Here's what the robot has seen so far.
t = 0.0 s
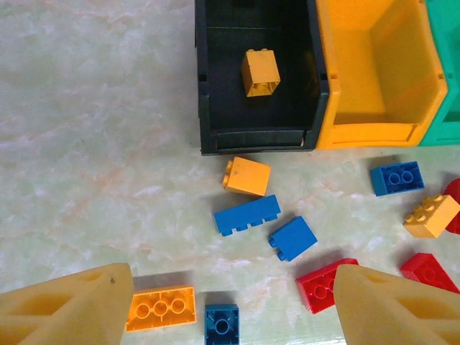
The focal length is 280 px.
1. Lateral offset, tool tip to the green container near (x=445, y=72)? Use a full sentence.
Measured left/right from the fingertips, the green container near (x=445, y=72) sits 209 mm to the right.
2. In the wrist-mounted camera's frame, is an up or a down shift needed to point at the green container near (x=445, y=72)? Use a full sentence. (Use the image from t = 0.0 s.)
In the gripper's camera frame, the direction toward the green container near (x=445, y=72) is up.
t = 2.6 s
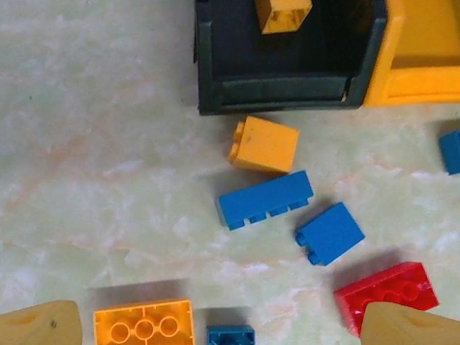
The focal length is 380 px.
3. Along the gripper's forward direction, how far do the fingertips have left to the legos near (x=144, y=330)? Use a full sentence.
The fingertips would come level with the legos near (x=144, y=330) after a forward move of 101 mm.
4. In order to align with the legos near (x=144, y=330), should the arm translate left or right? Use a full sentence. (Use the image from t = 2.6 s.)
Compared with the jaws, the legos near (x=144, y=330) is off to the left.
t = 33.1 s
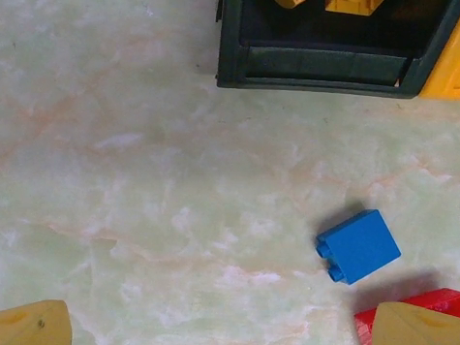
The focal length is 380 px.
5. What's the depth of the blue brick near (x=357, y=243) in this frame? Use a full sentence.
As far as I can tell, the blue brick near (x=357, y=243) is 227 mm from the camera.
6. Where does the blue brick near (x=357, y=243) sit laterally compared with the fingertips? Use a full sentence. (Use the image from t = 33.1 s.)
Centering the tool tip on the blue brick near (x=357, y=243) calls for a sideways translation of 81 mm to the right.
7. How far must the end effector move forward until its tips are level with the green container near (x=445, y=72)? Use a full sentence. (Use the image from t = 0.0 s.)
Along where the gripper points, the separation between its tips and the green container near (x=445, y=72) is 227 mm.
